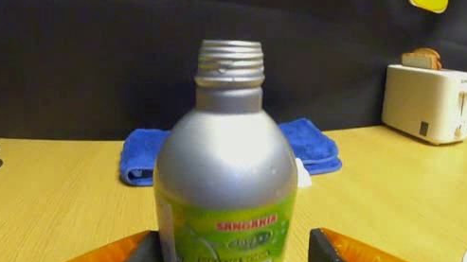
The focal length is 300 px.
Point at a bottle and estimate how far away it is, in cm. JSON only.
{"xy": [224, 182], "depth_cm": 10.1}
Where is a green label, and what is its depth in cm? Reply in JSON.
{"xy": [224, 245], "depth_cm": 10.4}
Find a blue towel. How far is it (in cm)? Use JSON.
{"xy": [314, 146], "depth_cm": 46.1}
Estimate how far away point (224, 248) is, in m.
0.104
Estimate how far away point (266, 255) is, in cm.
11.2
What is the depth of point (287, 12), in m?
0.493
